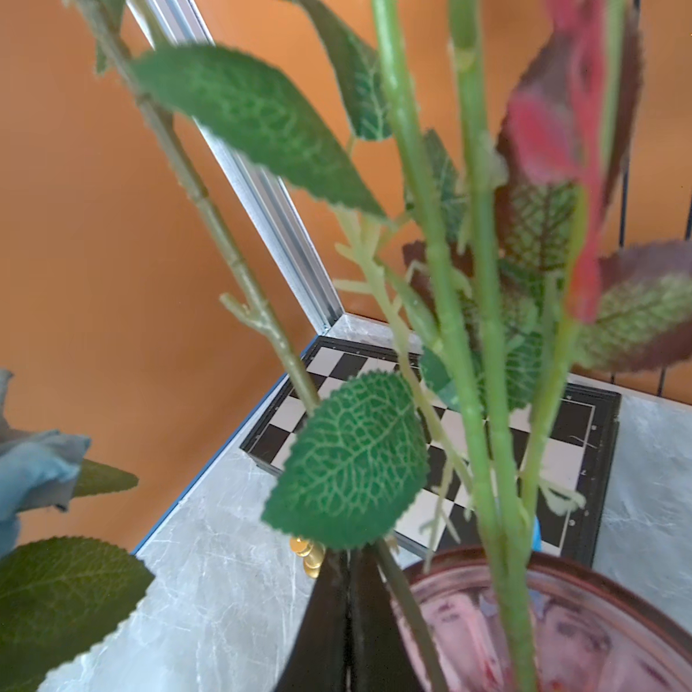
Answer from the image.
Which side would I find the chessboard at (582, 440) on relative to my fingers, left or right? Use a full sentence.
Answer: Relative to my fingers, the chessboard is on my right.
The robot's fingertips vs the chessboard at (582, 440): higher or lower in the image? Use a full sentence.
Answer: In the image, the robot's fingertips appear lower than the chessboard at (582, 440).
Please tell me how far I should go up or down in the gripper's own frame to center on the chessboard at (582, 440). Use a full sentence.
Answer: In the gripper's own frame, the vertical correction needed to align with the chessboard at (582, 440) is 10 centimetres down.
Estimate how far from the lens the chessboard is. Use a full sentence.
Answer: Seen from the camera, the chessboard lies at a depth of 28 centimetres.
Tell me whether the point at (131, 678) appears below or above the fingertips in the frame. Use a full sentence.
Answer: The point at (131, 678) appears below the fingertips in the frame.
